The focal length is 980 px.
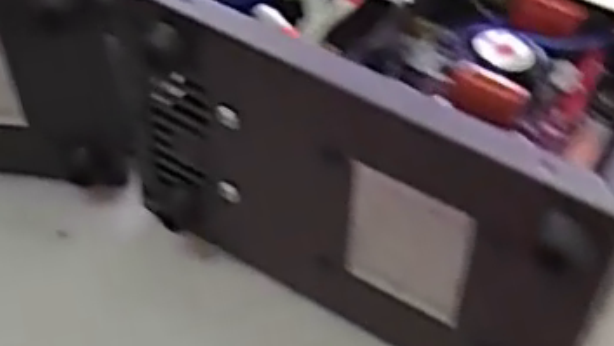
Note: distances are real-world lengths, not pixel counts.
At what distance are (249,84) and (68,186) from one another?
0.17m

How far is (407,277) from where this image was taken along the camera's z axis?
0.43 metres

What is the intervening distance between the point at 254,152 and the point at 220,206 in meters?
0.05

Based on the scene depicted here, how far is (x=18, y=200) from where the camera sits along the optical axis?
0.53 m

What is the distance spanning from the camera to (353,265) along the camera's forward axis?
449 millimetres

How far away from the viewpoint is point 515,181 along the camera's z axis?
0.36m

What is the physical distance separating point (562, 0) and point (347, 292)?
0.550ft

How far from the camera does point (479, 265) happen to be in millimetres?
396

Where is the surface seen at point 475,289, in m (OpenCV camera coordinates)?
(0.069, 0.048, 0.408)

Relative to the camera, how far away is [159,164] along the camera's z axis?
0.50 metres

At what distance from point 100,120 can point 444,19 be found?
0.597ft

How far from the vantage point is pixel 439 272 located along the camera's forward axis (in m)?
0.41

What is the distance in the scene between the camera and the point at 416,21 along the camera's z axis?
0.45 meters

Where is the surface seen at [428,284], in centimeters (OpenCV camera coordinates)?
(5.2, 4.7, 42.5)

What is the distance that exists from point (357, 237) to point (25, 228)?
0.19 meters

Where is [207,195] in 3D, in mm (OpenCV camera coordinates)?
(-49, 11, 483)

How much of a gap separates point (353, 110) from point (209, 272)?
6.27 inches

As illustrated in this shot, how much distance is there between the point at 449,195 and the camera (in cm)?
38.1
